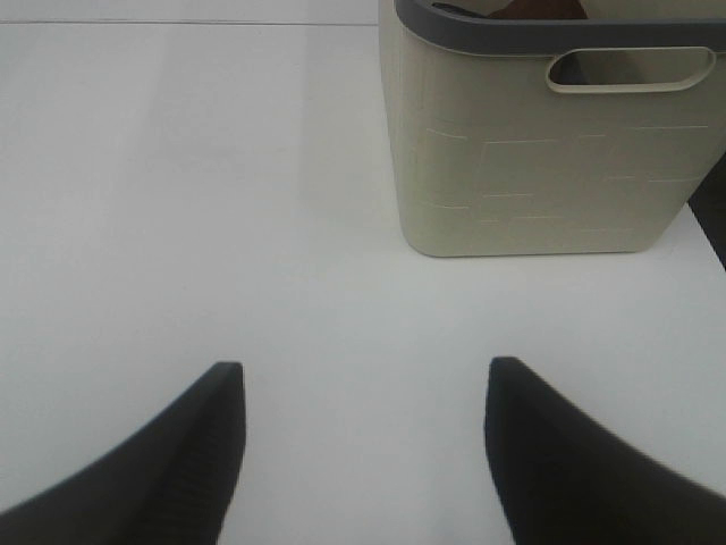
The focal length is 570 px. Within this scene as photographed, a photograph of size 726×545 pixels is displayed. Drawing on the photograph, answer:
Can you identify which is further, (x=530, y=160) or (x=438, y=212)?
(x=438, y=212)

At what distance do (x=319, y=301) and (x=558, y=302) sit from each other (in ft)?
0.594

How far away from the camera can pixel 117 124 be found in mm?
560

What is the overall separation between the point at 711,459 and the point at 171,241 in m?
0.411

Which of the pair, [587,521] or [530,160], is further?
[530,160]

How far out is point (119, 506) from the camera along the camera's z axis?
0.068 meters

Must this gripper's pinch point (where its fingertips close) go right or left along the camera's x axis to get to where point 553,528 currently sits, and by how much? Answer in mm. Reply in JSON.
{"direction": "right", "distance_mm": 29}

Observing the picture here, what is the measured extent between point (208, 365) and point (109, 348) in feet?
0.235

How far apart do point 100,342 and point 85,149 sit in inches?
8.74

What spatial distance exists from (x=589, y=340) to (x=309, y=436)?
21.0 centimetres

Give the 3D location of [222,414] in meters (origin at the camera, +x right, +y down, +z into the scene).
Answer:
(-0.025, 0.028, 0.100)

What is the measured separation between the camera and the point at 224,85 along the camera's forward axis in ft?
1.989

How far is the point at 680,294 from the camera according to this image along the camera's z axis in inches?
17.24

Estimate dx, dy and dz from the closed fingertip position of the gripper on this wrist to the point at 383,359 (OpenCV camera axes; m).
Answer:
(0.014, 0.043, 0.276)

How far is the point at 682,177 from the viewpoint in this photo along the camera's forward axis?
0.384m

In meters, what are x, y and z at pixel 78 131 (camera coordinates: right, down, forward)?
(-0.274, -0.117, 0.552)

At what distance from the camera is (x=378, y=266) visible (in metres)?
0.450

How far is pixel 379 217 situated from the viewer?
1.593ft

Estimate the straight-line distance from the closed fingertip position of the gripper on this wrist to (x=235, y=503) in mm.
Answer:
253

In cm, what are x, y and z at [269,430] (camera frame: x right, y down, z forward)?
(-6.0, 11.3, 36.1)

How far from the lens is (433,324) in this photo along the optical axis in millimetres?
416

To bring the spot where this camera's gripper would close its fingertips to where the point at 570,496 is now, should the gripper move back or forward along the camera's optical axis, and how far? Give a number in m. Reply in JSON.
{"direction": "back", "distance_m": 0.039}

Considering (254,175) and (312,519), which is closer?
(312,519)

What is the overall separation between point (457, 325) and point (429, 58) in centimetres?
19.1

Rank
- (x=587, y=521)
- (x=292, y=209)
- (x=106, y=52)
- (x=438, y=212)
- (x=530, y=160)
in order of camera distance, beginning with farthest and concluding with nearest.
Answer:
(x=106, y=52) → (x=292, y=209) → (x=438, y=212) → (x=530, y=160) → (x=587, y=521)

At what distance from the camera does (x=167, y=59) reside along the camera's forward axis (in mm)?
636

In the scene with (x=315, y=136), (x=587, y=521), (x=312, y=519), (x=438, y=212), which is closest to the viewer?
(x=587, y=521)
